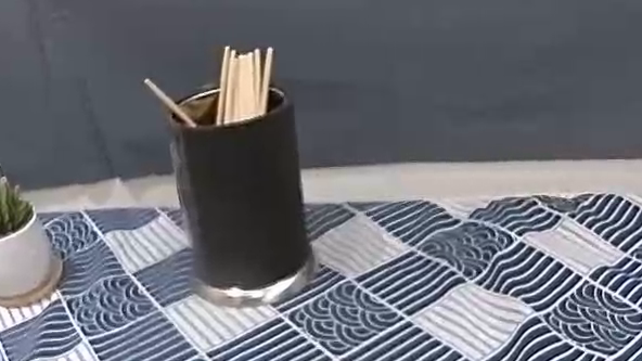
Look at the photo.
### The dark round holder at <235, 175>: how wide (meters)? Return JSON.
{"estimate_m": 0.100}

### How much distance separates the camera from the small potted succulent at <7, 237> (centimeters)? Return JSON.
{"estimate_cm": 56.2}

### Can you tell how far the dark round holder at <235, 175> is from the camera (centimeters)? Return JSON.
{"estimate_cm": 52.0}

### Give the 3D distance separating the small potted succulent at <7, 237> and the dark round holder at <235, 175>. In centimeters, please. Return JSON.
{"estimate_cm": 23.0}

